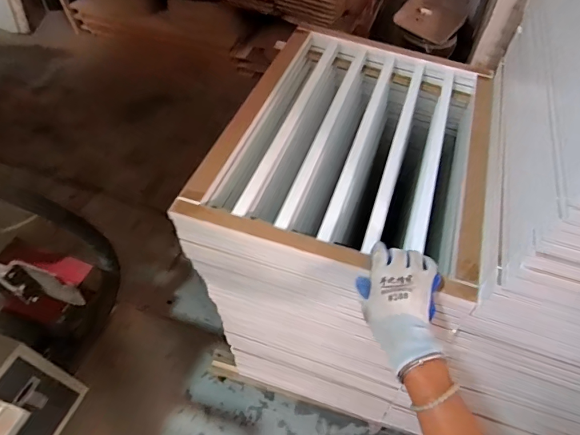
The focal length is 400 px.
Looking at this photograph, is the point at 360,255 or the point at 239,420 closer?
the point at 360,255

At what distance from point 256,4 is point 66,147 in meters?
1.340

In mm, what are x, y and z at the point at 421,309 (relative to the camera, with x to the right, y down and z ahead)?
(161, 113, 479)

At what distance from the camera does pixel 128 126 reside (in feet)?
8.214

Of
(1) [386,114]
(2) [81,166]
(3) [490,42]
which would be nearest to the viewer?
(1) [386,114]

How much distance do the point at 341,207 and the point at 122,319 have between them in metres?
1.283

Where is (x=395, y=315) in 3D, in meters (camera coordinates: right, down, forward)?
(0.127, 0.117, 0.472)

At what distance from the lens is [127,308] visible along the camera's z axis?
1.687m

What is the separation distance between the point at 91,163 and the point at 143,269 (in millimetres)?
1064

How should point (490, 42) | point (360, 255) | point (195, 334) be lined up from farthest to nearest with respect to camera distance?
point (490, 42)
point (195, 334)
point (360, 255)

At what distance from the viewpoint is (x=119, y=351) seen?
158.6 centimetres

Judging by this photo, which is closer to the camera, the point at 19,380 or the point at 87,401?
the point at 19,380

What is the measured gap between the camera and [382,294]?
48.6cm

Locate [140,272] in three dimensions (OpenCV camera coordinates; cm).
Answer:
(-59.0, 22.1, 171.3)

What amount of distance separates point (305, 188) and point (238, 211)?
121 millimetres

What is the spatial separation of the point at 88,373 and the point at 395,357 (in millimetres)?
1437

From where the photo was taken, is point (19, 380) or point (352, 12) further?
point (352, 12)

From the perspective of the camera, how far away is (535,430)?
1014 millimetres

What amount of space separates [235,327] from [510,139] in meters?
0.799

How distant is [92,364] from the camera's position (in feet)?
5.166

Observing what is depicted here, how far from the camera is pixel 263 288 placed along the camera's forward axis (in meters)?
0.964

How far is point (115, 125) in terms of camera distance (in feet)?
8.204

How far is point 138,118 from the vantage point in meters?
2.504
